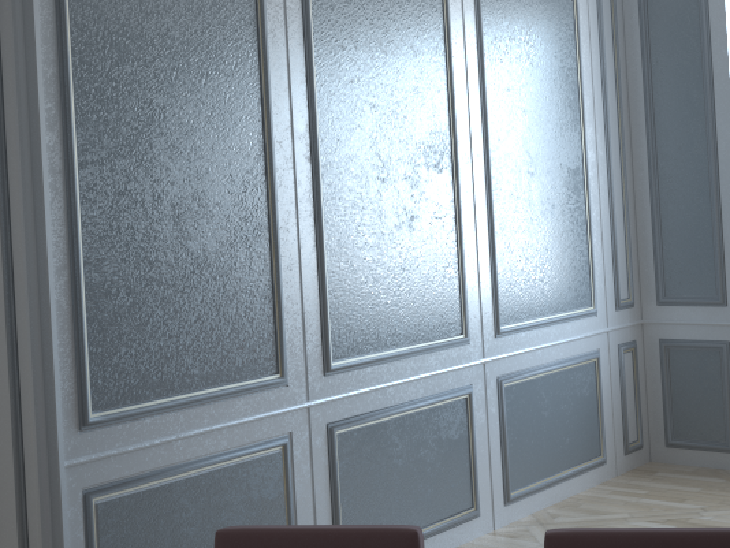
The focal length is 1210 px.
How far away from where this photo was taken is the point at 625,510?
16.5 ft

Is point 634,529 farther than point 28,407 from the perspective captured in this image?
No

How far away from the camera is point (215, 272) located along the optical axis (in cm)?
366

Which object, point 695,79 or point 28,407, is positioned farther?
point 695,79

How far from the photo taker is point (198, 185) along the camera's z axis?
3.61 metres

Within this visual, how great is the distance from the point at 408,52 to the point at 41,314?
1838mm

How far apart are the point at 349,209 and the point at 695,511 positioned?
1958 millimetres

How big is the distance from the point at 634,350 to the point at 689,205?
718 millimetres

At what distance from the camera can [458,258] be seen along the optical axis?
15.3ft

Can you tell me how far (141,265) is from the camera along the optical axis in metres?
3.44

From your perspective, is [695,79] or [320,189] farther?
[695,79]

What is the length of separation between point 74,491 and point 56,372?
12.9 inches

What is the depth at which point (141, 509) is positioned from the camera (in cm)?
344

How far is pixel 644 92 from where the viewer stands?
5.68 m

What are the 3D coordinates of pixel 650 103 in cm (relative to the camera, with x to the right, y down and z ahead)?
(133, -80, 567)

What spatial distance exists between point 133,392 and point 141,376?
5cm

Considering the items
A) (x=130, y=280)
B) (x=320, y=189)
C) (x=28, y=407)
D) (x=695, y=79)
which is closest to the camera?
(x=28, y=407)

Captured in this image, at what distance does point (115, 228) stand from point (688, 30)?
322 centimetres

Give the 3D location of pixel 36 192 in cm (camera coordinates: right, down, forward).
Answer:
(-87, -22, 317)

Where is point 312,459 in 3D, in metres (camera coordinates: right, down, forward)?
(-0.17, 0.60, 4.01)

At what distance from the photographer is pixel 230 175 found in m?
3.71

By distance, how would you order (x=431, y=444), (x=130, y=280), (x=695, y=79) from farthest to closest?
(x=695, y=79), (x=431, y=444), (x=130, y=280)

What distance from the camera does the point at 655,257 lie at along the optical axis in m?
5.73
